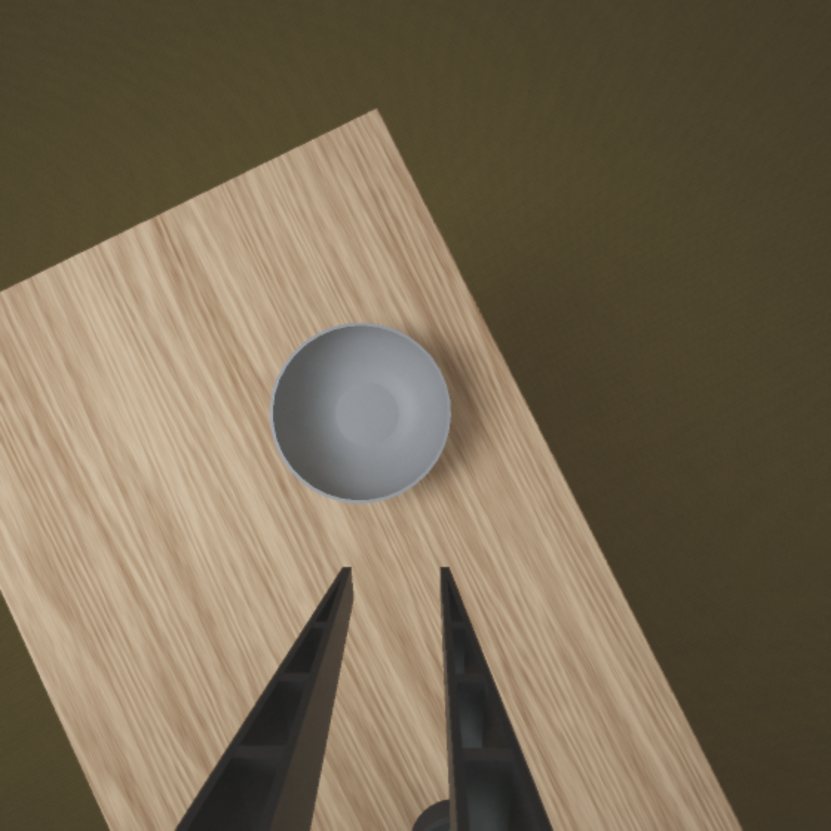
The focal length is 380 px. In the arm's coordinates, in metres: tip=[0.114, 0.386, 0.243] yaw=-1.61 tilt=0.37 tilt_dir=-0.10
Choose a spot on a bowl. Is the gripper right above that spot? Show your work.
Bowl: at (359, 413)
Where the gripper would land: (410, 480)
Error right in the picture ≈ -0.052 m
Error up in the picture ≈ 0.064 m
Picture right, in the arm's axes = (cos(yaw), sin(yaw)) = (cos(-1.61), sin(-1.61)) = (-0.039, -0.999)
Picture up, in the arm's axes = (-sin(yaw), cos(yaw)) = (0.999, -0.039)
Move = error right × picture right + error up × picture up = -0.052 × (-0.039, -0.999) + 0.064 × (0.999, -0.039) = (0.066, 0.049) m
Target = tip + move = (0.114, 0.386) + (0.066, 0.049) = (0.180, 0.435) m
Distance to move = √(0.066² + 0.049²) = 0.082 m
Lined up (within 0.02 m)? 0.082 ≥ 0.02, so no
